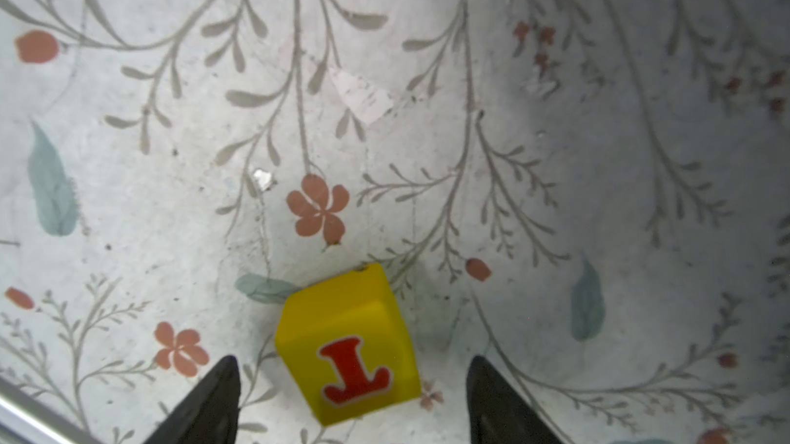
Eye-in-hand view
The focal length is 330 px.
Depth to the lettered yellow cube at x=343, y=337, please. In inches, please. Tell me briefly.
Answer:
It's 3.1 in away.
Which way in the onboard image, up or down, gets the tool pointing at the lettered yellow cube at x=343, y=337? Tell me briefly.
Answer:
Should be up.
